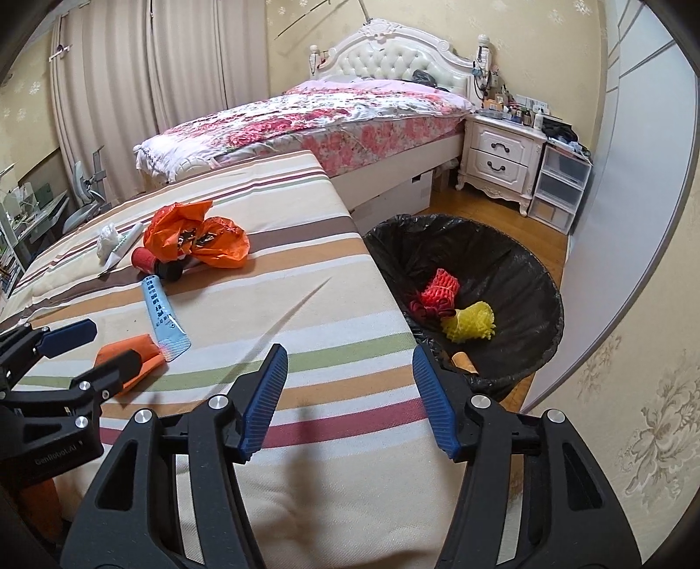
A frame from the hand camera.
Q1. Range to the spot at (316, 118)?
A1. 76.8 cm

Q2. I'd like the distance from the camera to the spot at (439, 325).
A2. 36.6 cm

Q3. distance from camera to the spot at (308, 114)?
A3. 77.1 cm

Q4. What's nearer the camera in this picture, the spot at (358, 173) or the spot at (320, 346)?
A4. The spot at (320, 346)

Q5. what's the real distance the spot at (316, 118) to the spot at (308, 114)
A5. 3.5 cm

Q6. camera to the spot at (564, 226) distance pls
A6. 132.0 cm

